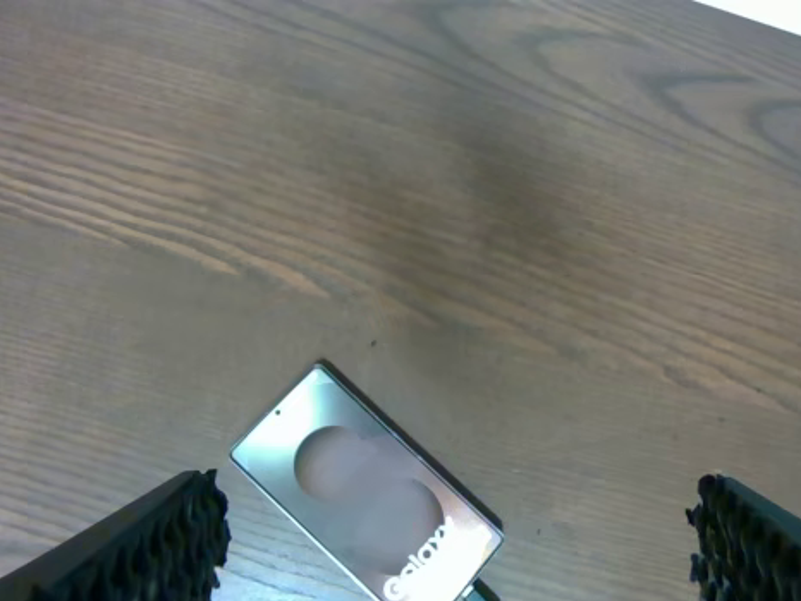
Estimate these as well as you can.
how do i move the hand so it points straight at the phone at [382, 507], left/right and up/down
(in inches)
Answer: 2.2 inches to the left and 7.5 inches down
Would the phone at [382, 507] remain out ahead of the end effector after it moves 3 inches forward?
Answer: yes
